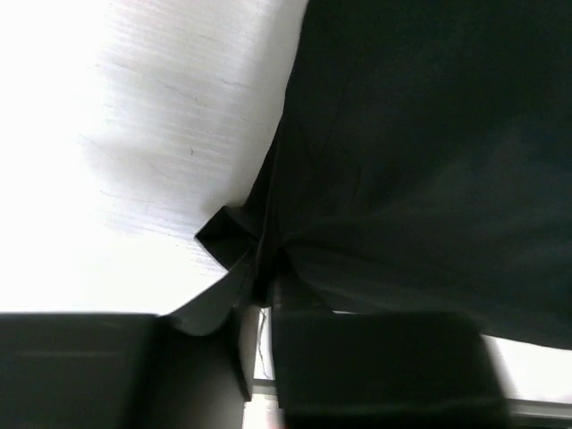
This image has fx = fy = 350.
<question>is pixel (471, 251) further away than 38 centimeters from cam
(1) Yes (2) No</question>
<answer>(2) No</answer>
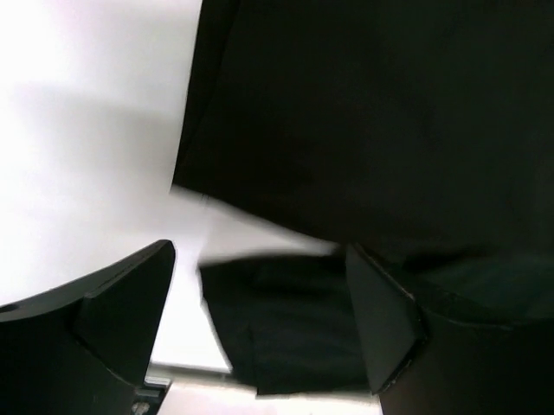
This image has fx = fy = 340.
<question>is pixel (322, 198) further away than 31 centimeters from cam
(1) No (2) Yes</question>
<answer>(1) No</answer>
